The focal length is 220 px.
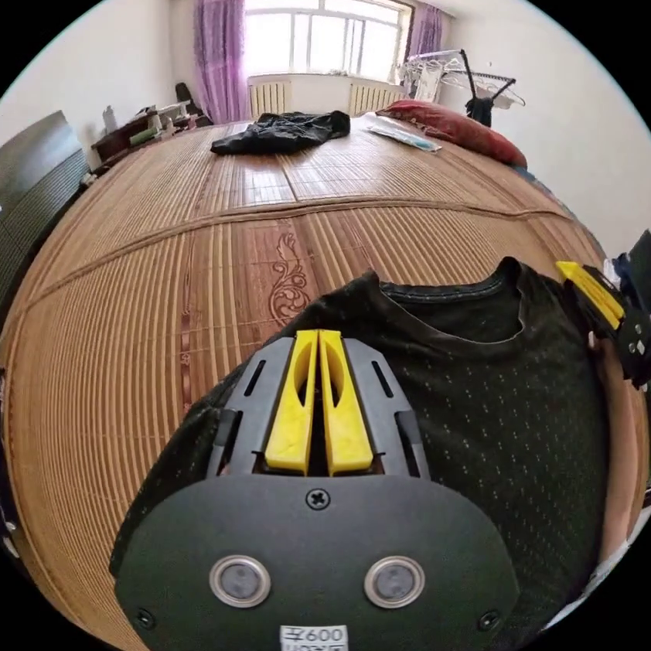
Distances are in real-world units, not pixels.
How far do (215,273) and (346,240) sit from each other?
18.7 centimetres

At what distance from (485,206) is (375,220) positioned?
1.233ft

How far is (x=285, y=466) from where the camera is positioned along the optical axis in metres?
0.060

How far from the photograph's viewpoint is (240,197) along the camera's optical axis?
13.93 inches

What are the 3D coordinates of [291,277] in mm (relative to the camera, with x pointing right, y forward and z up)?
(-41, 261, 59)

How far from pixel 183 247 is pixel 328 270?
0.227 metres

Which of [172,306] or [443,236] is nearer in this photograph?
[172,306]

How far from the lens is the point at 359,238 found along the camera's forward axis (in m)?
0.307

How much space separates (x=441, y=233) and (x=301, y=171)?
333mm

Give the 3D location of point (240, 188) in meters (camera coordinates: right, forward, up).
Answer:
(-0.169, 0.376, 0.282)

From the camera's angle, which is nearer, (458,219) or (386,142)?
(458,219)

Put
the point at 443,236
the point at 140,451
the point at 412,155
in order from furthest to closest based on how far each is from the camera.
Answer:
the point at 412,155 → the point at 443,236 → the point at 140,451

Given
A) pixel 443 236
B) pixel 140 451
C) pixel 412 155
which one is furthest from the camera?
pixel 412 155

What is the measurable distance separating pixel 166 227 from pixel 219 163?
323mm

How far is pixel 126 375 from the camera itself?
0.186 meters

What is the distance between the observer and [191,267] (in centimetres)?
26.1

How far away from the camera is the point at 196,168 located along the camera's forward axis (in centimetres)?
46.0

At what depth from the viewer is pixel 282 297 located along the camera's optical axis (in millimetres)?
246

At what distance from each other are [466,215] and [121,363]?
66.2 cm

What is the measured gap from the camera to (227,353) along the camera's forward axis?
0.689ft

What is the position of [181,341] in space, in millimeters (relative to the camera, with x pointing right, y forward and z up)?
(-161, 211, -17)

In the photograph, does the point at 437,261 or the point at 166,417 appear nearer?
the point at 166,417

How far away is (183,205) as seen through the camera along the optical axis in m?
0.347
